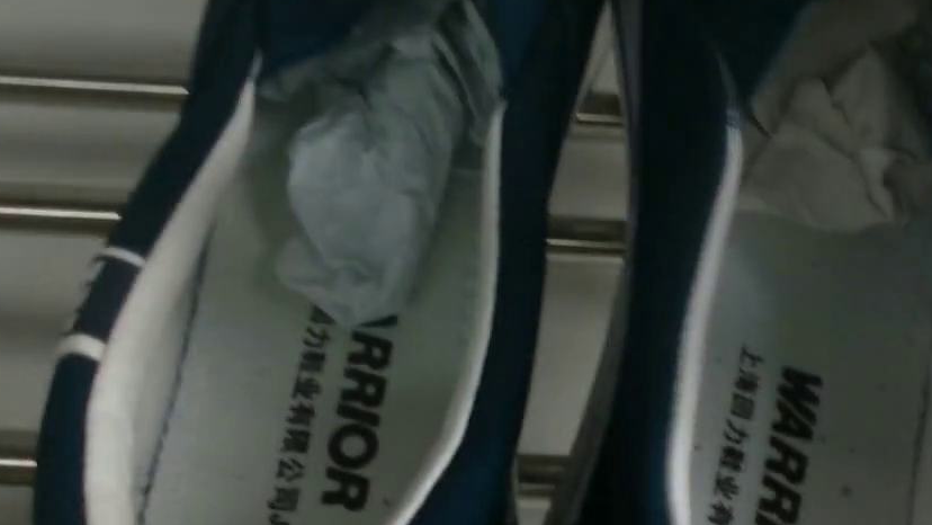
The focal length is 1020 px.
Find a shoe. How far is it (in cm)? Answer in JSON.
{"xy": [276, 479], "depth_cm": 17.0}
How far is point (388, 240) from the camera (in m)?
0.18
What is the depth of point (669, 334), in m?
0.15
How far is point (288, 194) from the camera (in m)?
0.19
